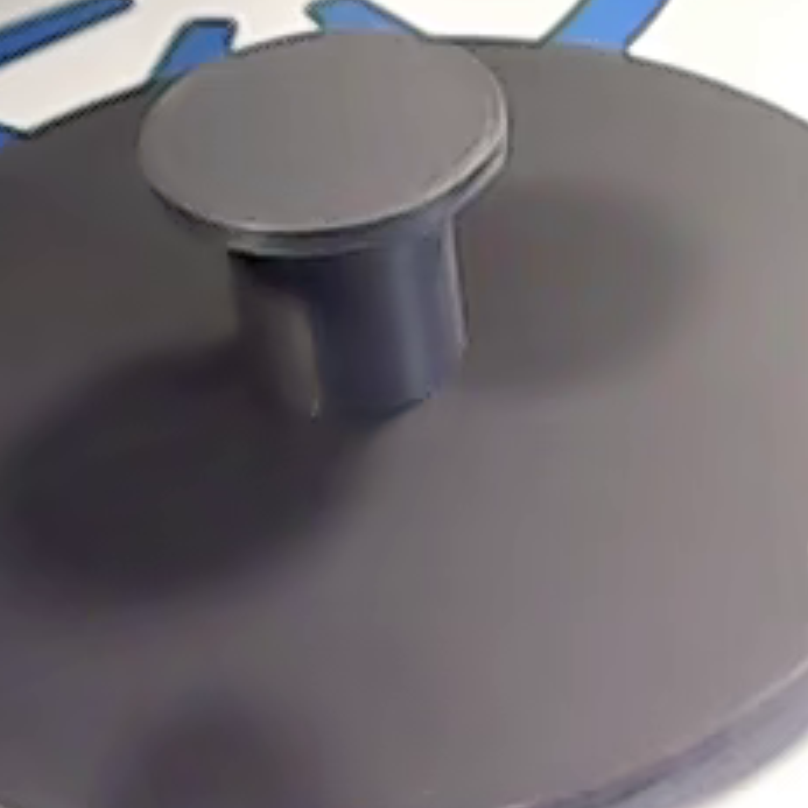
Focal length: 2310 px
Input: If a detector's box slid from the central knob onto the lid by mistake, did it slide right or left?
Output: Right
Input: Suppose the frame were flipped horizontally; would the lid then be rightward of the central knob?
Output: No
